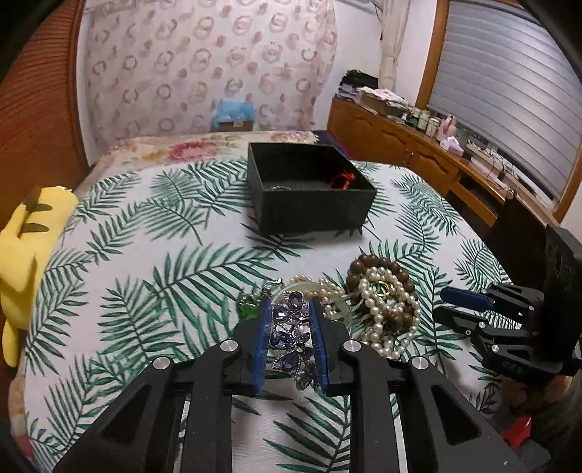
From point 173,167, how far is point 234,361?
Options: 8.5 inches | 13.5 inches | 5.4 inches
13.5 inches

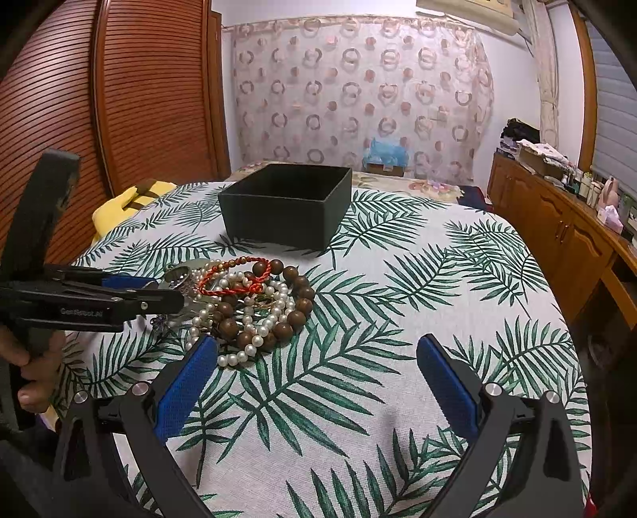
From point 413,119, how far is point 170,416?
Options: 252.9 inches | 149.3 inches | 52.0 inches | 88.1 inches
88.1 inches

